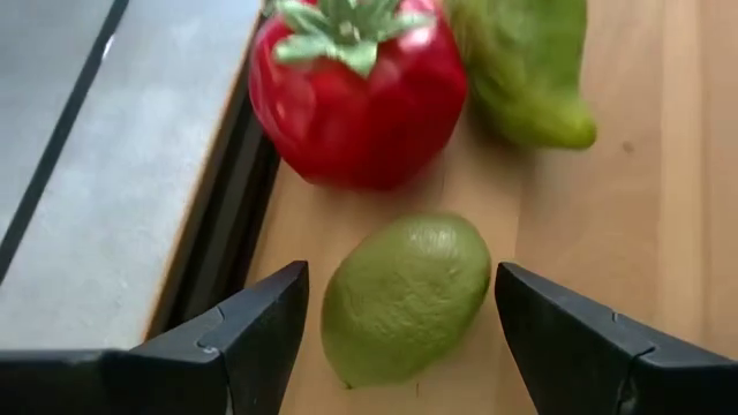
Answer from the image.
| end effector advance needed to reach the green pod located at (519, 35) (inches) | 1.1 |
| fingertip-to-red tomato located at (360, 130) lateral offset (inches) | 0.5 left |
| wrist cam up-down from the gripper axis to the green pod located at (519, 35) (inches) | 2.6 up |
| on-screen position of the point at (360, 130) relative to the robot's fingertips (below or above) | above |
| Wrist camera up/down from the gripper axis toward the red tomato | up |
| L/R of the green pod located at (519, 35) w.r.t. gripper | right |
